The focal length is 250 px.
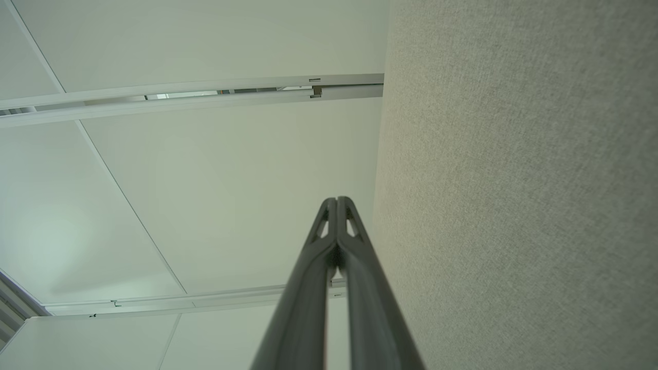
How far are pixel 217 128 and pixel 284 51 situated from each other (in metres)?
0.334

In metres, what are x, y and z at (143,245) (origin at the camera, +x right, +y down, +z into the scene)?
(-0.808, 0.262, 1.088)

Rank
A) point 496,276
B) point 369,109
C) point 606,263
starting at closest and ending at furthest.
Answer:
1. point 606,263
2. point 496,276
3. point 369,109

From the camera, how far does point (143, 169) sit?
905mm

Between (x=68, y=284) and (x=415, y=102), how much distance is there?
174.7cm

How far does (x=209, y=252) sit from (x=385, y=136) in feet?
3.428

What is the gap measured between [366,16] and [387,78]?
1.328ft

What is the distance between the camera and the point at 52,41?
2.154 feet

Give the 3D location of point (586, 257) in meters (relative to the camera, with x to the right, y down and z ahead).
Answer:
(0.139, 0.039, 0.131)

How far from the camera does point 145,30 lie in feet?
2.189

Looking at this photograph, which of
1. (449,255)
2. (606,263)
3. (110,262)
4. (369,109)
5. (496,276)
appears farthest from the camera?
(110,262)

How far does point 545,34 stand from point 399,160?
23.2cm

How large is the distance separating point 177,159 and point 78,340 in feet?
3.628

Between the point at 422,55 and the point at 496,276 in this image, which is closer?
the point at 496,276

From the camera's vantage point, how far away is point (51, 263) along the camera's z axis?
1.102 meters

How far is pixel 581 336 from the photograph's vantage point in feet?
0.460

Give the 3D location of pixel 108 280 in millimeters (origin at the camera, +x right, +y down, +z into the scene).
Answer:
(-1071, 462, 1196)

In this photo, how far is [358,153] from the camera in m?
0.932

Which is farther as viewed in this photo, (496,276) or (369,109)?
(369,109)

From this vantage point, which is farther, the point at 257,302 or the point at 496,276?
the point at 257,302

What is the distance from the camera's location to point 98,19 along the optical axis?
0.640 m

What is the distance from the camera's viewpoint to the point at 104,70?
715 millimetres

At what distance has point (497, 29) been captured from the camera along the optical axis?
17.0 centimetres
